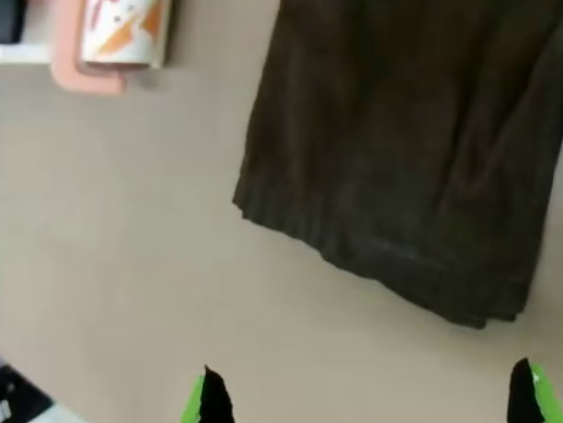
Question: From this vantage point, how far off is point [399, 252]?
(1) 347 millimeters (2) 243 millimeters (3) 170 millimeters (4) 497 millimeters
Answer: 2

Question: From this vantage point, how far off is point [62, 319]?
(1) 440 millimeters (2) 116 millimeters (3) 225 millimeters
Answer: 1

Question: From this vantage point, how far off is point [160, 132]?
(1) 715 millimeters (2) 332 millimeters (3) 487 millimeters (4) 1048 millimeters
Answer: 2

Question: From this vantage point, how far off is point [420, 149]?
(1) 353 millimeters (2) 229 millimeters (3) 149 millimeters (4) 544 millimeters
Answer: 2

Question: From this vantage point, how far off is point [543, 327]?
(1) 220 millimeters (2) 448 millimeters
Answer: 1

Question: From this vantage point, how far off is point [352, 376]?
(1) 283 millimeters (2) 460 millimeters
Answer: 1

